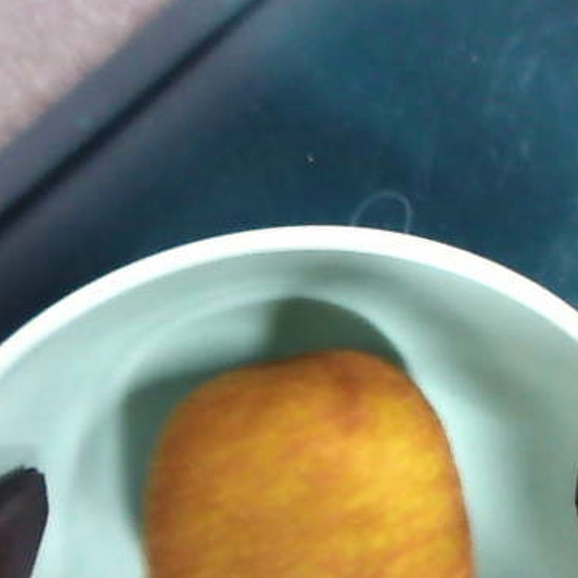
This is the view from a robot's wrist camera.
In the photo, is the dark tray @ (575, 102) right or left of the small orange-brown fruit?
right

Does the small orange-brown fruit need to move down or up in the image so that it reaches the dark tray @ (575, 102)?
up

